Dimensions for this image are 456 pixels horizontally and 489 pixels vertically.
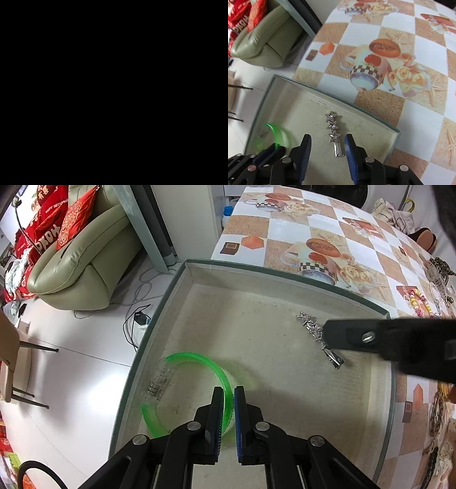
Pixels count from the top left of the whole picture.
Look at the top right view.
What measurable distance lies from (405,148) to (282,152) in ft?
0.57

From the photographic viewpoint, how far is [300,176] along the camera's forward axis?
61 mm

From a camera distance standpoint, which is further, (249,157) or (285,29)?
(285,29)

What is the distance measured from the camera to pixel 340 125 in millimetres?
155

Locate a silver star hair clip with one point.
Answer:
(334, 135)

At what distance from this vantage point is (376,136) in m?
0.14

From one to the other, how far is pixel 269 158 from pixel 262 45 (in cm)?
76.5

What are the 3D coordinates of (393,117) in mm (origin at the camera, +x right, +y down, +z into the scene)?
(68, 30, 141)

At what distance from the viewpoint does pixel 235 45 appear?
0.88 meters

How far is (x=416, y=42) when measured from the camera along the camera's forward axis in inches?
6.42

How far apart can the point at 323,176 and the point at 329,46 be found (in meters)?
0.22

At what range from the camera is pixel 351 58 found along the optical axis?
19.0 cm

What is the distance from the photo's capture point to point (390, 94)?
152mm

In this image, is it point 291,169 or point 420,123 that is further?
point 420,123

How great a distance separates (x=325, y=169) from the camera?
0.451 ft

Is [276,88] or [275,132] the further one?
[276,88]

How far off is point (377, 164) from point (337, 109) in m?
0.10

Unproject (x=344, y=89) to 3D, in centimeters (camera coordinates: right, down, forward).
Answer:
(0.4, -0.4, 17.5)
